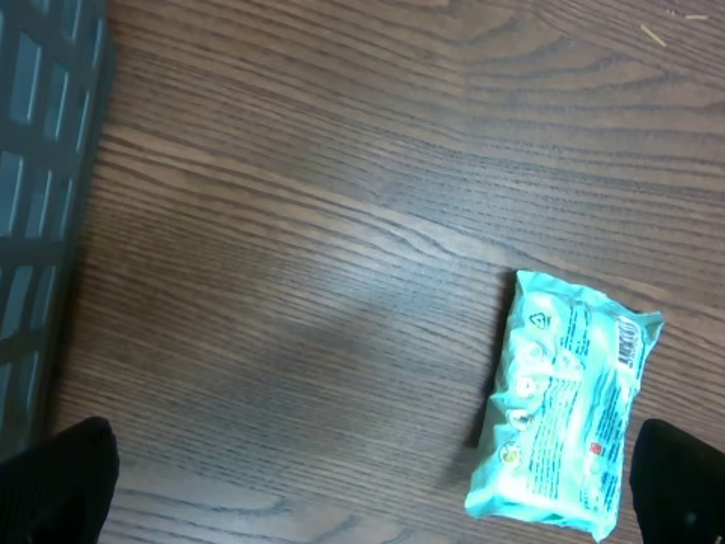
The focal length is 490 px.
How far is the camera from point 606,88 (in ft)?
0.904

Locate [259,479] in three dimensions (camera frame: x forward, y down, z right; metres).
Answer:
(0.261, 0.111, -0.055)

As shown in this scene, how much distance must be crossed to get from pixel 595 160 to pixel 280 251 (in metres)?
0.184

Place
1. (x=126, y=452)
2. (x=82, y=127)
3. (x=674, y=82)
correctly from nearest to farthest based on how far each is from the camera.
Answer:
(x=82, y=127), (x=126, y=452), (x=674, y=82)

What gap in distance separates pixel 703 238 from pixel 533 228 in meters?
0.103

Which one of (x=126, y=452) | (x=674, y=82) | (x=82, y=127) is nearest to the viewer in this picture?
(x=82, y=127)

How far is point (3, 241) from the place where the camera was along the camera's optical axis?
178 millimetres

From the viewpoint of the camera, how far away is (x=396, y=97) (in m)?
0.266

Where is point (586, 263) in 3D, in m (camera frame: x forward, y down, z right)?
(0.275, -0.005, 0.127)

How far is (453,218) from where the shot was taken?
10.57 inches

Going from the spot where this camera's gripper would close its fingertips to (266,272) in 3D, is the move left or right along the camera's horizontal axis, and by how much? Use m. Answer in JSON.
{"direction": "left", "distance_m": 0.051}

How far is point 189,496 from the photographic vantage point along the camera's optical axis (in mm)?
258

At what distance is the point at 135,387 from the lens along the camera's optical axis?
25.5 cm

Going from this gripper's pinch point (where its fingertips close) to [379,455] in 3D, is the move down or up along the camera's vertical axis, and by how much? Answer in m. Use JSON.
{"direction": "down", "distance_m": 0.066}

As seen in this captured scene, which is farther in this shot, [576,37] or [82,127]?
[576,37]

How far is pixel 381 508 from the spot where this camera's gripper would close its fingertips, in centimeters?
19.6

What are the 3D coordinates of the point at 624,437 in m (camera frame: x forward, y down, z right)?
(0.247, 0.085, 0.134)

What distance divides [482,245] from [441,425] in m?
0.101

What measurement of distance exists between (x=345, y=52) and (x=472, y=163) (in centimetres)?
9.1

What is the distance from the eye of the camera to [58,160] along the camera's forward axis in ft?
0.689

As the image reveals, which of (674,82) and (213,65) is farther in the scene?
(674,82)

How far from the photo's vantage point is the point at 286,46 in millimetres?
261

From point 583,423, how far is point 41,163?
273 mm

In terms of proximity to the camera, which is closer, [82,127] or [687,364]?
[82,127]

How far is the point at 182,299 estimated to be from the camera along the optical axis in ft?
0.843

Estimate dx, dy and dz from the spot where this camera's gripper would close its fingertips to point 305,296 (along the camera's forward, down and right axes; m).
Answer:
(0.167, -0.021, -0.030)

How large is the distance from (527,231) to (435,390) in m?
0.102
